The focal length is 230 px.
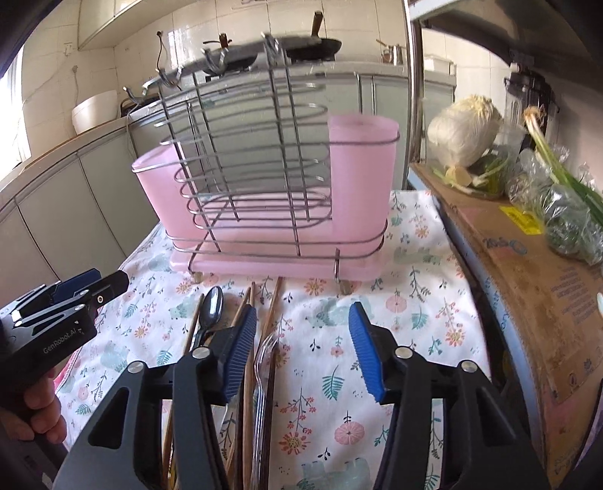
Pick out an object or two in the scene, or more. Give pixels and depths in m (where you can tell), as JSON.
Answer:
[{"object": "clear plastic fork", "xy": [264, 362]}, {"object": "cabbage", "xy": [464, 128], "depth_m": 0.273}, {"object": "dark spoon", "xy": [211, 305], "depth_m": 0.229}, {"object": "cardboard box", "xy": [528, 264]}]

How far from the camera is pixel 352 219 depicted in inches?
7.90

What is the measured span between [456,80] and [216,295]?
1.134m

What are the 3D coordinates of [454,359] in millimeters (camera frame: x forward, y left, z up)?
(162, -139, -102)

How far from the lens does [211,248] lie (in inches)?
10.56

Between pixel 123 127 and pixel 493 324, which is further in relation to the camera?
pixel 123 127

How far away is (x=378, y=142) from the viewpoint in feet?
0.477

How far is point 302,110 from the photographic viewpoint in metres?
0.807

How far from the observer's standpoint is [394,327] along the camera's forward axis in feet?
0.663

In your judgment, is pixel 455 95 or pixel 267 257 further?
pixel 455 95

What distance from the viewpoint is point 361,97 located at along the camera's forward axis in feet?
2.475

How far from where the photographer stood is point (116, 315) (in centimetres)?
23.8

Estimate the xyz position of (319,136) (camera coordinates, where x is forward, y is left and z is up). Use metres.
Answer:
(0.875, -0.070, 0.458)

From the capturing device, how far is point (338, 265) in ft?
0.749

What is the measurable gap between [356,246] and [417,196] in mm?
198

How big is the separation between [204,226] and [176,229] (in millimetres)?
36

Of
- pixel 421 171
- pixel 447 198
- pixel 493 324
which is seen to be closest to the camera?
pixel 493 324

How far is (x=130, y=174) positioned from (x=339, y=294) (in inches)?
47.49
